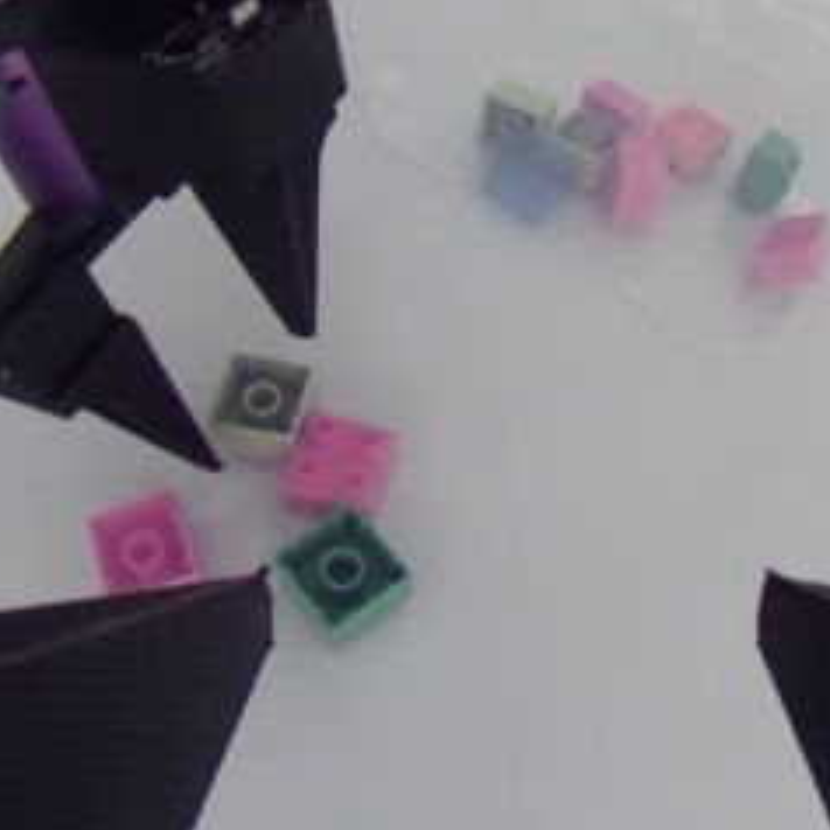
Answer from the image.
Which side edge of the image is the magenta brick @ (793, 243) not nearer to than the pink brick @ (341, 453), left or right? Left
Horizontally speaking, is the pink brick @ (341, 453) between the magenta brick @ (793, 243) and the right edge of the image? No
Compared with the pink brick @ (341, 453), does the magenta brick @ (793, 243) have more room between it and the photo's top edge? No
